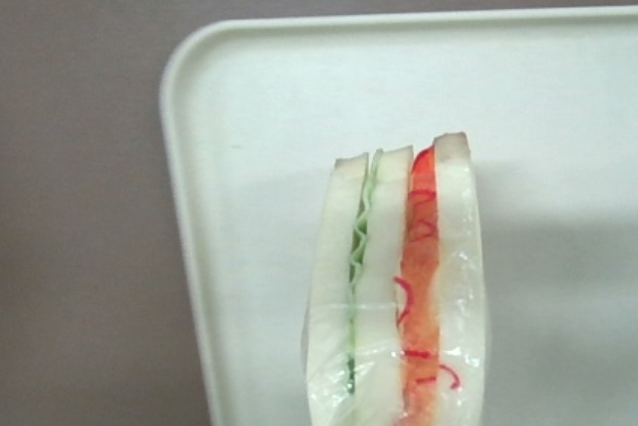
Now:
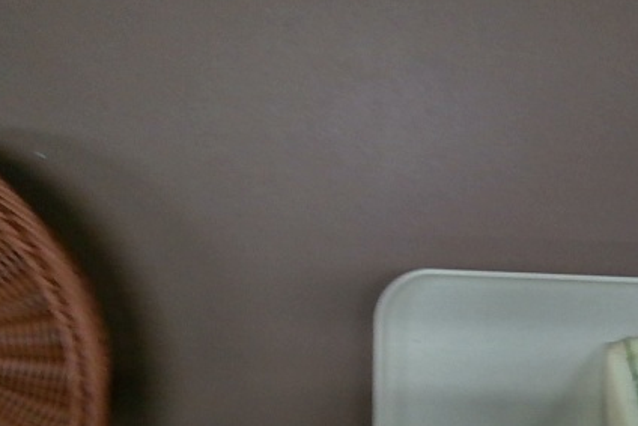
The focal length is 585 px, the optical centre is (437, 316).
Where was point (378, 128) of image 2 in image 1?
out of view
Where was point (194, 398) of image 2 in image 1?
out of view
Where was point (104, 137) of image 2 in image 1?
out of view
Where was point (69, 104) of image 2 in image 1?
out of view
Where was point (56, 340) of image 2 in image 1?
out of view
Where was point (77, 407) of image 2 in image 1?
out of view
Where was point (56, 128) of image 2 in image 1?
out of view
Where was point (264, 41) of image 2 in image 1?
out of view
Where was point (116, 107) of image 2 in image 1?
out of view
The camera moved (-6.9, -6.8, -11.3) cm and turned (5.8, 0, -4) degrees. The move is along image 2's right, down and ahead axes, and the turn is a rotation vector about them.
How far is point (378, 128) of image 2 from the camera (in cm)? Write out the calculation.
Same point in image 1: out of view, so can't triangulate
Depth by eye: about 34.7 cm
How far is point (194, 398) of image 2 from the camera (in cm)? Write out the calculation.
Same point in image 1: out of view, so can't triangulate
Depth by eye: about 38.5 cm
